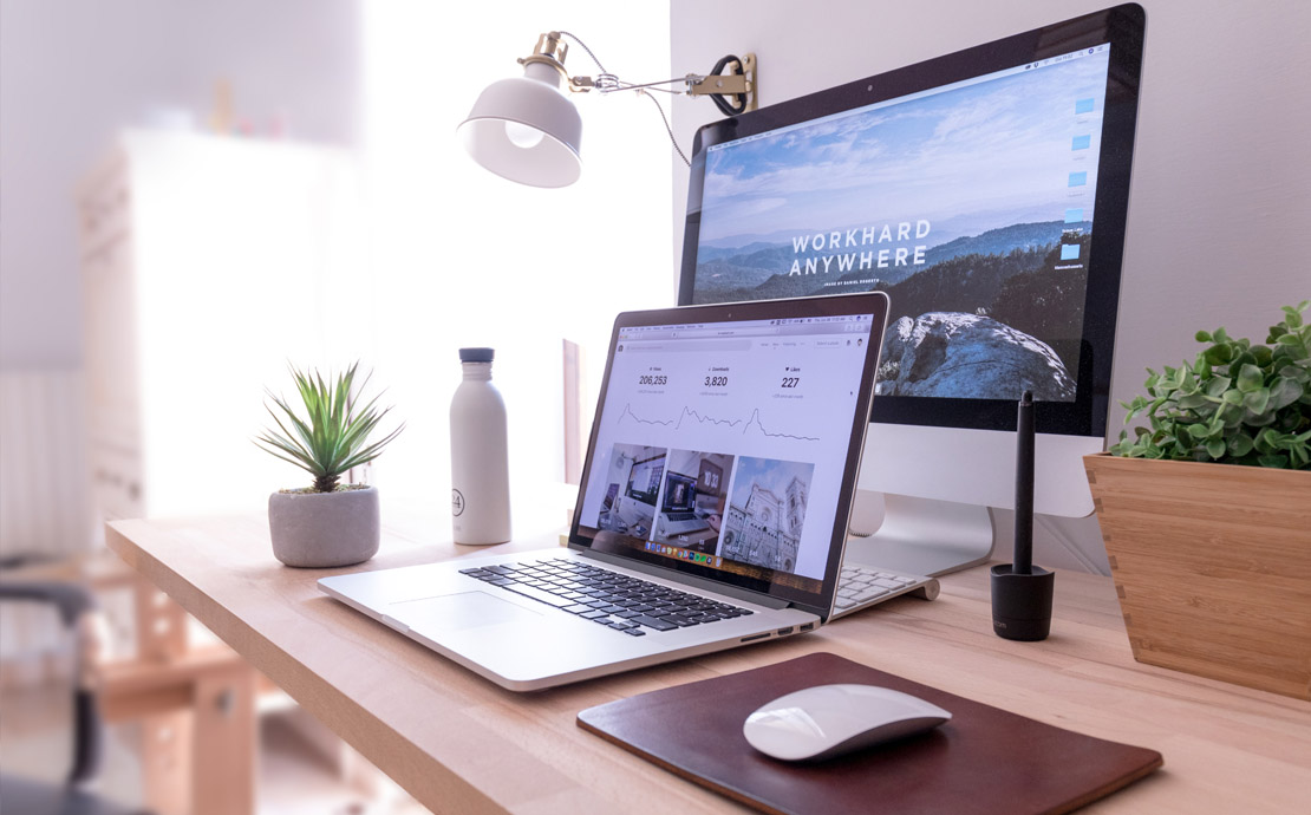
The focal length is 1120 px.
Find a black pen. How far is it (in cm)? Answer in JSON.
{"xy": [1024, 487], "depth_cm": 75.4}
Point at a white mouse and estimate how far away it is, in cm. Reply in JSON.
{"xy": [836, 719], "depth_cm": 55.0}
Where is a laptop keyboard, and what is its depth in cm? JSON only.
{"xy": [605, 595], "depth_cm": 80.9}
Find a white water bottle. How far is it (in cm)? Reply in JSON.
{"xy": [480, 456], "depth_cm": 107.0}
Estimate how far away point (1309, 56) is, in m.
0.893
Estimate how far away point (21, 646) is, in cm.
145.6
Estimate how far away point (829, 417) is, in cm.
80.0
